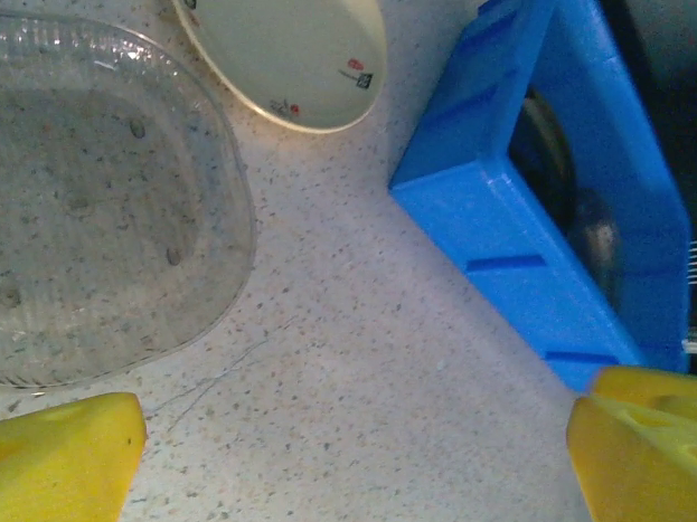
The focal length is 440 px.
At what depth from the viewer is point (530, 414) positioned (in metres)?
0.416

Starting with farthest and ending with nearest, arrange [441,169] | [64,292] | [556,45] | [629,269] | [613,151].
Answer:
[629,269], [613,151], [556,45], [441,169], [64,292]

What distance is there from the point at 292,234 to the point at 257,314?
52mm

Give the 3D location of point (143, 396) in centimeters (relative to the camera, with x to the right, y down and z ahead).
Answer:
(-9.3, 6.1, 19.7)

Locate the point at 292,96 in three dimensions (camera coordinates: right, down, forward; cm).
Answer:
(-3.4, -10.0, 26.3)

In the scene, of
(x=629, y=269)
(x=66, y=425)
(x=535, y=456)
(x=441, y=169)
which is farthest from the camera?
(x=629, y=269)

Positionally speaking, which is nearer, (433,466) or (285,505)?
(285,505)

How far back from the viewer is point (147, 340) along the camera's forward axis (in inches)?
7.79

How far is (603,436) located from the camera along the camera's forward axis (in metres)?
0.080

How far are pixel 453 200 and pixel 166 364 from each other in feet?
0.632

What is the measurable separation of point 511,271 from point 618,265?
0.930 feet

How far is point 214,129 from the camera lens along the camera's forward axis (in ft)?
0.720

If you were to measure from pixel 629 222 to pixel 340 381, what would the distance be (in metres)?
0.441

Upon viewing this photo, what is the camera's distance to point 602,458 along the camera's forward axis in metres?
0.081

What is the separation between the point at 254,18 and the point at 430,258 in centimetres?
20.3

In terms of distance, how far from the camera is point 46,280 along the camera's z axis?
0.580ft

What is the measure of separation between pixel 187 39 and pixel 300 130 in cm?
7.4

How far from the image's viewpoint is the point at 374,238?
0.989 feet

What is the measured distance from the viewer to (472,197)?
268 millimetres

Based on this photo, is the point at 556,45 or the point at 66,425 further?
the point at 556,45

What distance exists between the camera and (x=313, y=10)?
0.283m

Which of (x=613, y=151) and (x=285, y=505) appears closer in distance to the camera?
(x=285, y=505)

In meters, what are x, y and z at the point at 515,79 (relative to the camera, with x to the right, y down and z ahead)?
(0.099, -0.107, 0.256)
